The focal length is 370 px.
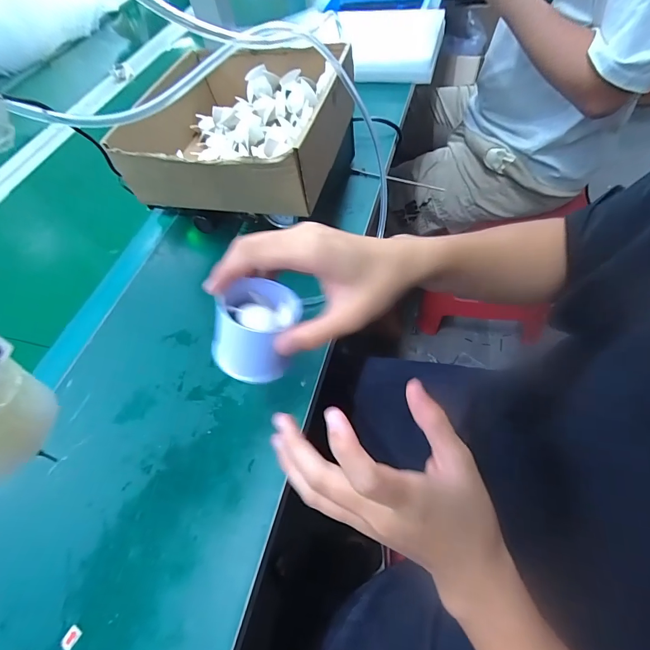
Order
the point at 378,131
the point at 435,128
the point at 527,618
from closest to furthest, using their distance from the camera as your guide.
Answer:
the point at 527,618
the point at 378,131
the point at 435,128

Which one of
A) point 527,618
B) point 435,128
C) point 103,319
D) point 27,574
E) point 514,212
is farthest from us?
point 435,128

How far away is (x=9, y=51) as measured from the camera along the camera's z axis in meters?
0.814

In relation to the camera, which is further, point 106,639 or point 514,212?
point 514,212

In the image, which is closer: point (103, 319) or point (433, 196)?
point (103, 319)

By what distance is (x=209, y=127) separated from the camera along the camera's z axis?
17.58 inches

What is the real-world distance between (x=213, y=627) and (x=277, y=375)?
16.9 cm

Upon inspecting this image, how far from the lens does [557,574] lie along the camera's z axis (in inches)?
9.59

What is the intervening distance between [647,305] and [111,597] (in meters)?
0.393

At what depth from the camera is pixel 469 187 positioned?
0.720 metres

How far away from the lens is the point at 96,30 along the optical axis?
3.115 feet

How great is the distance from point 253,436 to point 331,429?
0.146 meters

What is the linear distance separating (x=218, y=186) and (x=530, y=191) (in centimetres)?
61.0

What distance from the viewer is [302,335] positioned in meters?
0.233

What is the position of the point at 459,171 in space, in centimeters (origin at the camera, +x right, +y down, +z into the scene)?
(26.4, -30.0, 72.0)

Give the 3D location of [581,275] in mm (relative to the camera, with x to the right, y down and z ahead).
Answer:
(175, -34, 252)

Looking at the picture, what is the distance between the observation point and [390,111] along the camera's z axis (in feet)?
1.894

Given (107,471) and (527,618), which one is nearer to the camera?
(527,618)

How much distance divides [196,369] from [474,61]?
1.383 meters

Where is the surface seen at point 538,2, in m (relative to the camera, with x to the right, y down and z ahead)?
(0.285, -0.430, 0.491)

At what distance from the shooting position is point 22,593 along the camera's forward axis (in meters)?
0.264

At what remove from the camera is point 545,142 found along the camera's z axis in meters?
0.603

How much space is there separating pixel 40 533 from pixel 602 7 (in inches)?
31.52
